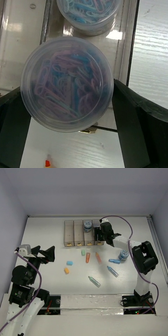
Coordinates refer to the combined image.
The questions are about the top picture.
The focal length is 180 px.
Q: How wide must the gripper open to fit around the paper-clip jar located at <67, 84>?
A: About 59mm
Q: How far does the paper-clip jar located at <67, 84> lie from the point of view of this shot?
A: About 114mm
